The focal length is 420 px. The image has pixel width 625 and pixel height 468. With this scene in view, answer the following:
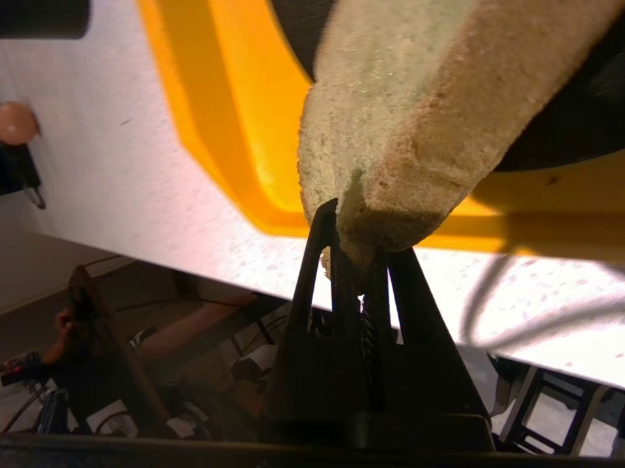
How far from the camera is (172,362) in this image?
3.793ft

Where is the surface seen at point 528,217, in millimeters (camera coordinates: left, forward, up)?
(-80, 153, 6)

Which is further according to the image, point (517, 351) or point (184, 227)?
point (184, 227)

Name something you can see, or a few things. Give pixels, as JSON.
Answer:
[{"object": "pale green bread", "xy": [416, 117]}]

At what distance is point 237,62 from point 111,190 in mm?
279

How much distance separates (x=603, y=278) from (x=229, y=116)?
0.677 ft

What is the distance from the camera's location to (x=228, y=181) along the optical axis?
258 millimetres

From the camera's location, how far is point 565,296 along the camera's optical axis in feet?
0.50

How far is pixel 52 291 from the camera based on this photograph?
1616 mm

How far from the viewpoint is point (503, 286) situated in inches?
6.58

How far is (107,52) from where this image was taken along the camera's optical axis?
34.9 cm

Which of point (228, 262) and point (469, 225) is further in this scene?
point (228, 262)

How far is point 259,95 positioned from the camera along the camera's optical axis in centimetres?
23.8

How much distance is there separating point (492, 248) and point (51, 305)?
6.087 ft

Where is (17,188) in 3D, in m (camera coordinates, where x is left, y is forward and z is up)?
(0.528, 0.745, 0.081)

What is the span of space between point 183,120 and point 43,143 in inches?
17.48

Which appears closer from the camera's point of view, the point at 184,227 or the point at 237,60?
the point at 237,60

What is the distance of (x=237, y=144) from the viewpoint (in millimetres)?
258
